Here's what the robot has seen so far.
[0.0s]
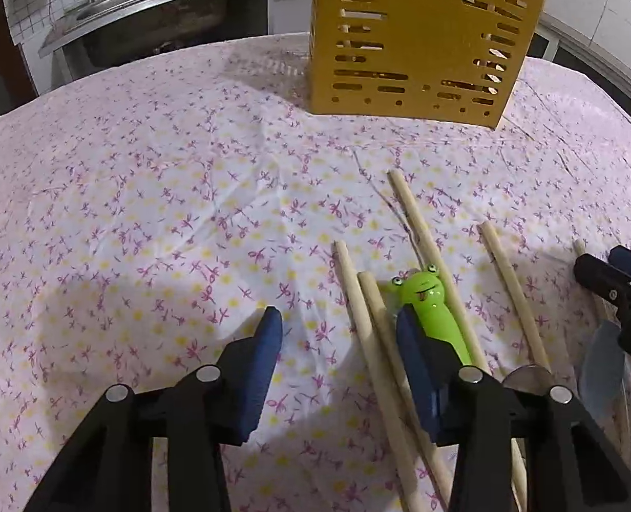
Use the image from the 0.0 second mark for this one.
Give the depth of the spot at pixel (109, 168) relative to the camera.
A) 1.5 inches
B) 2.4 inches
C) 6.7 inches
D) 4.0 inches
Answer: C
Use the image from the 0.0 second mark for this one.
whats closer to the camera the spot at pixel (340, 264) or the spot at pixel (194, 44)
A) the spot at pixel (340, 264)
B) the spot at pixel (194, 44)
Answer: A
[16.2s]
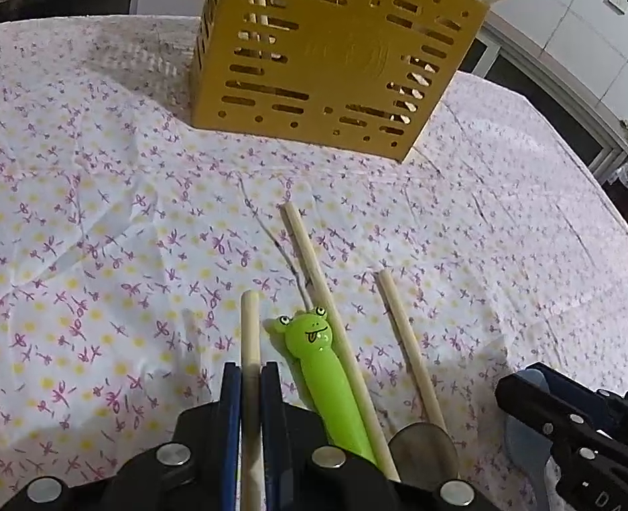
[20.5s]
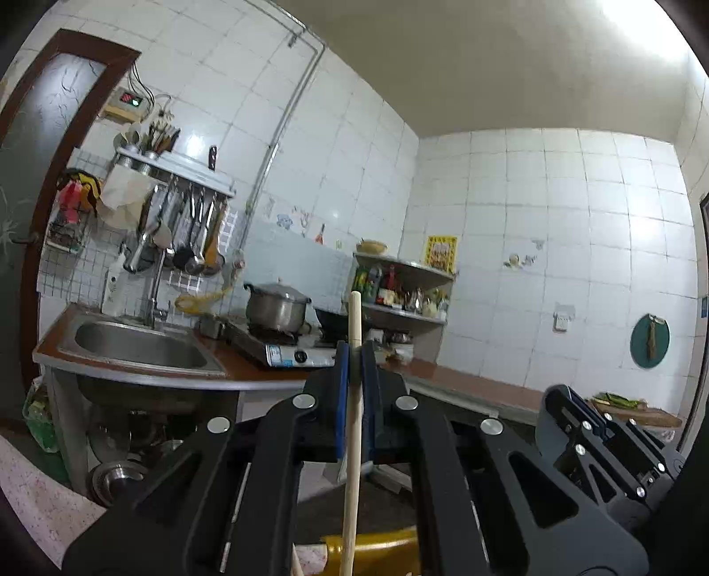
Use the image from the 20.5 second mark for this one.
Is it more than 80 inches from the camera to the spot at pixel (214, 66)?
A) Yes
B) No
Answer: B
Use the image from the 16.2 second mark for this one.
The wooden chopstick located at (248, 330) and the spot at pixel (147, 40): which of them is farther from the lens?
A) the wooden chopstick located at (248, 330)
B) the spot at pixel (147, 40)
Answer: B
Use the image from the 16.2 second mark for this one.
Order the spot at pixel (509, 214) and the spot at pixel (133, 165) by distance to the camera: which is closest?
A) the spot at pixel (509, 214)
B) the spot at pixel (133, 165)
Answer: B
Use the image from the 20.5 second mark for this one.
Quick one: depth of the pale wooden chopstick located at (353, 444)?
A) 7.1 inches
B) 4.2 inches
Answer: B
